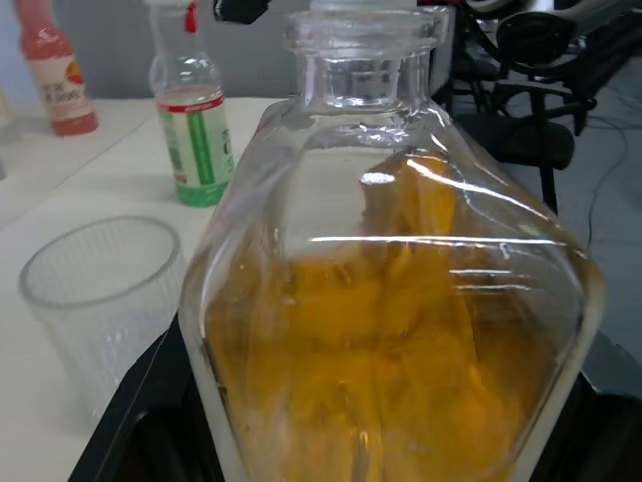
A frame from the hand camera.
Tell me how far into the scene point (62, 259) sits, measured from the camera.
191 mm

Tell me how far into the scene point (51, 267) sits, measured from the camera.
185 mm

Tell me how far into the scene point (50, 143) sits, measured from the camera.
556 mm

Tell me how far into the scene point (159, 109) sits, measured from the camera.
362 mm

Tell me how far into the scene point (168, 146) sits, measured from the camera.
382 mm

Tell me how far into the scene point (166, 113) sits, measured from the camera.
359 mm

